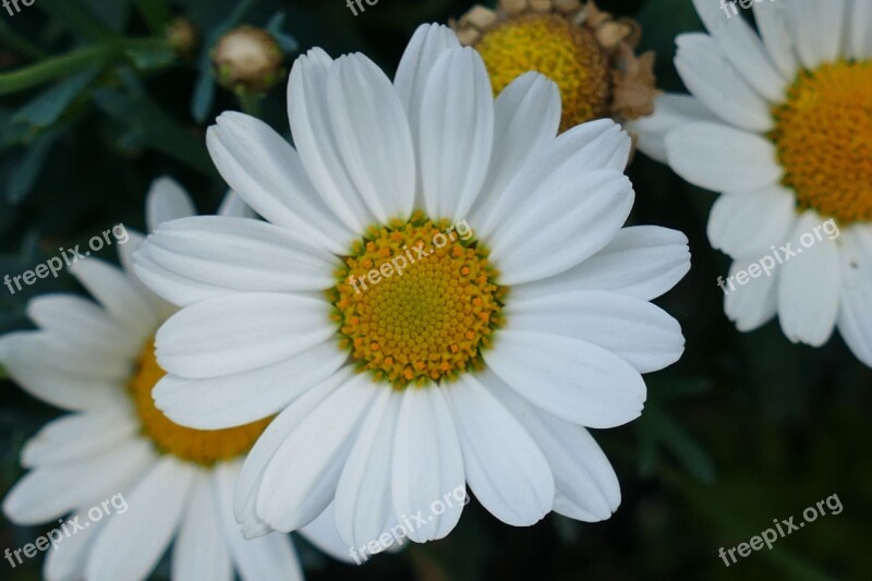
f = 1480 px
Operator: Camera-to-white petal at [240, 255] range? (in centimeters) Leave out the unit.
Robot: 15.3
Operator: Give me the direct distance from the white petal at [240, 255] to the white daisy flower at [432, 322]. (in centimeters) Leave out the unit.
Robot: 2.2
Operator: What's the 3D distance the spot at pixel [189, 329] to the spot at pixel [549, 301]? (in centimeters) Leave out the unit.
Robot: 3.7
